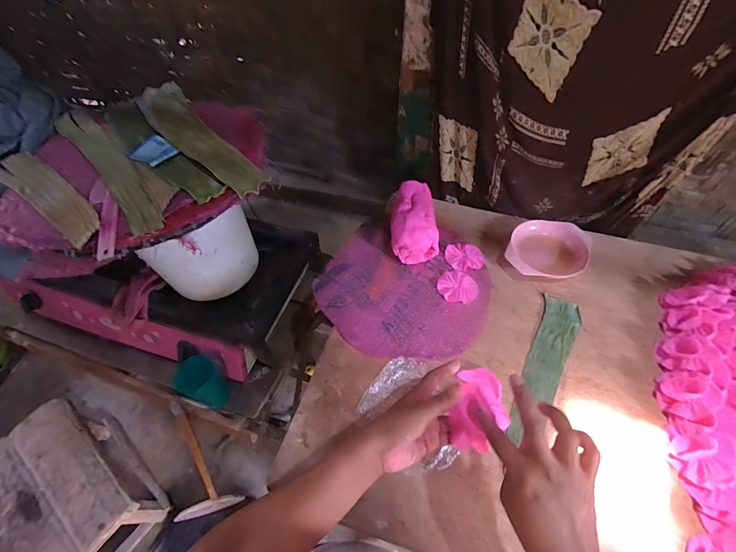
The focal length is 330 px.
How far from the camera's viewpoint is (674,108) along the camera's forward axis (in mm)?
533

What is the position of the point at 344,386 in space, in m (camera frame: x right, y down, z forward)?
(-0.038, 0.176, 0.521)

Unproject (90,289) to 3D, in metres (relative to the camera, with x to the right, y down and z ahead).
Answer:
(-0.779, 0.038, 0.921)

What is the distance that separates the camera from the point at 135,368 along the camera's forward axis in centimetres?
90.0

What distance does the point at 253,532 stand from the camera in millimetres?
315

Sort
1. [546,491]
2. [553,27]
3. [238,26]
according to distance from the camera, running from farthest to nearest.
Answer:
[238,26], [553,27], [546,491]

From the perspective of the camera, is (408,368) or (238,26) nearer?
(408,368)

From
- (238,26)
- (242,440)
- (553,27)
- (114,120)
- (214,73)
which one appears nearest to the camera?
(553,27)

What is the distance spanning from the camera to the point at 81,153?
579 millimetres

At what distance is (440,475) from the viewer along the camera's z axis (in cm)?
45.0

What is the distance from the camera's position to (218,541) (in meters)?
0.317

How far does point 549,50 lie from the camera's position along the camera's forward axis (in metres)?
0.522

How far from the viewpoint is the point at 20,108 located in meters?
0.681

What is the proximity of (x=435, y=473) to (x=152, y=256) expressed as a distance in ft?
1.645

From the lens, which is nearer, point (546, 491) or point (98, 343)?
point (546, 491)

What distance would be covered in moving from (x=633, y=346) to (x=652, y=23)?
1.629ft

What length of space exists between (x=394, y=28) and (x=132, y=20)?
788 millimetres

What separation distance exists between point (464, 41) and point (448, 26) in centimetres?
3.4

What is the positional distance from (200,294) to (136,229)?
0.230 meters

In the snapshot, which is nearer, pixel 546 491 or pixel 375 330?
pixel 546 491

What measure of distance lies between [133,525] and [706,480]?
1.460 meters

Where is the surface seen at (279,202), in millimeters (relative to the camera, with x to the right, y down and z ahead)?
(-302, -250, 1120)

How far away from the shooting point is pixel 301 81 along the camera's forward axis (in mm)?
878
